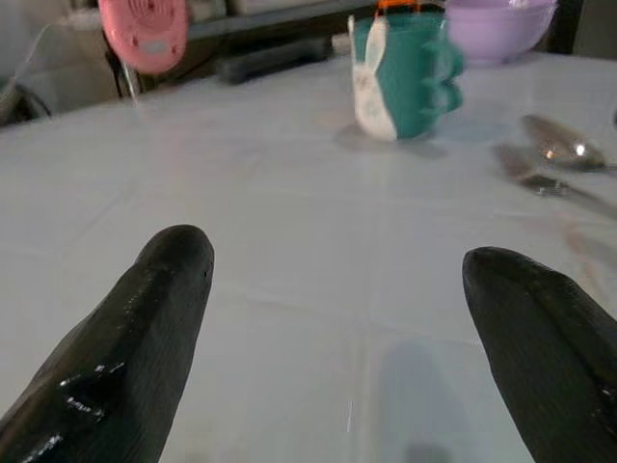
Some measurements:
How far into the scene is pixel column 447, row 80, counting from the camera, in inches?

11.5 inches

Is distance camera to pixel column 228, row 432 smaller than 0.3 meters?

Yes

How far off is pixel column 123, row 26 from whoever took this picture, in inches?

20.8 inches

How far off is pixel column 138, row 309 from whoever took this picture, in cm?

6.6 centimeters

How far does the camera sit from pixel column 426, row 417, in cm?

13.9 centimeters

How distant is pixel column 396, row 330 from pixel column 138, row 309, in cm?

13.2 centimeters

